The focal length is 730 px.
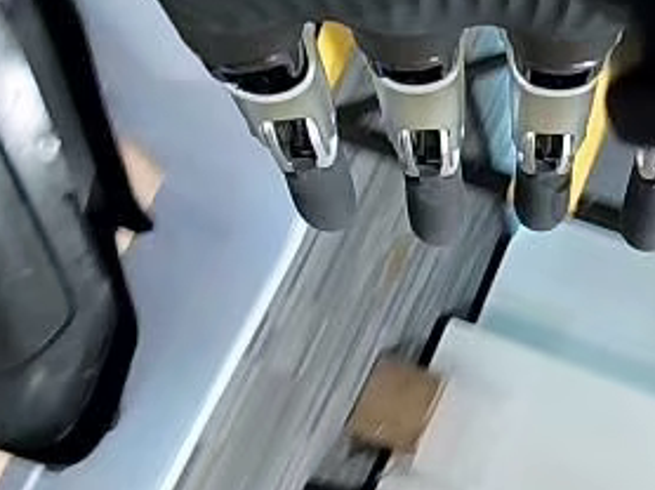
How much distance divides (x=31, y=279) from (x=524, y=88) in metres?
0.333

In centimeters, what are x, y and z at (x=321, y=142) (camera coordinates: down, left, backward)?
(-2.0, 0.0, -16.0)

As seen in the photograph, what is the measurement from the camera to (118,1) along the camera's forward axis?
1.415 feet

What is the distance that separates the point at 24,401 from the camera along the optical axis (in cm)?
43.3

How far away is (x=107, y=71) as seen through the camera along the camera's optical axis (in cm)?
48.6

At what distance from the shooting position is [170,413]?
48.0 centimetres

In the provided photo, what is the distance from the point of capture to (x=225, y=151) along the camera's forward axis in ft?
1.727

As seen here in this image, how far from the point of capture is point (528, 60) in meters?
0.148

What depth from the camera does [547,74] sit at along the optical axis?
0.151 m

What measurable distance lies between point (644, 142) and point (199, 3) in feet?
0.225

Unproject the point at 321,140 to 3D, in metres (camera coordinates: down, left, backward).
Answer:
(-0.021, 0.000, -0.160)

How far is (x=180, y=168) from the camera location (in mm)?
542

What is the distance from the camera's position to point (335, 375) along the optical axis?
1525 mm

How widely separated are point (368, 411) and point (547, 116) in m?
1.477

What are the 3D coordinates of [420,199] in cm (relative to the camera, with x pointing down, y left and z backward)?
(-1.3, -2.7, -21.4)
